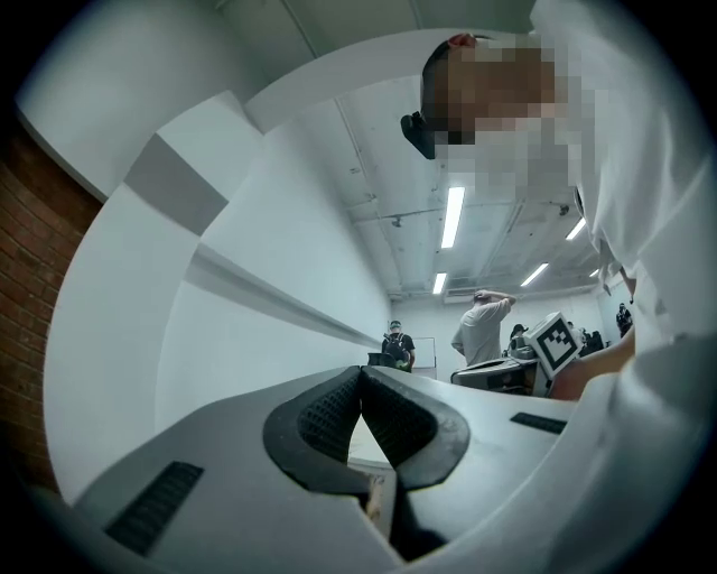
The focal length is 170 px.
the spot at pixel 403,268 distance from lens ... 4.45 m.
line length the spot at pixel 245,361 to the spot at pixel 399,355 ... 1.92 m.
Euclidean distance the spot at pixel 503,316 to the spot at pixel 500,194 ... 2.29 m.
